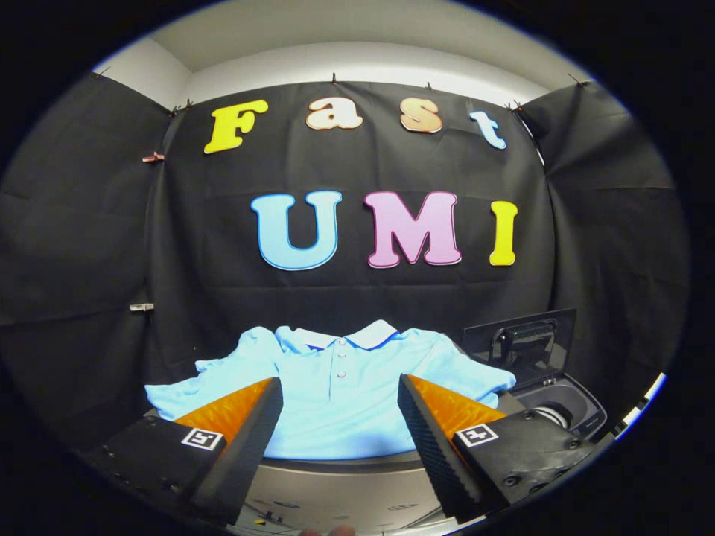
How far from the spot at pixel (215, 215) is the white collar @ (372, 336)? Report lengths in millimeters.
~797 mm

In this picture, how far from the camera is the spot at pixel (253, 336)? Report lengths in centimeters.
Roughly 36.9 cm from the viewpoint.

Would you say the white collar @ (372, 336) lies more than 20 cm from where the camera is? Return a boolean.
true

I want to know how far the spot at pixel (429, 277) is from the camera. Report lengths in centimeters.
87.3 cm or so.

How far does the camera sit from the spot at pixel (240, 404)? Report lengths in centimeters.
Approximately 9.6 cm.

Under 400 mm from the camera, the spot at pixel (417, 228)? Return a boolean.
false

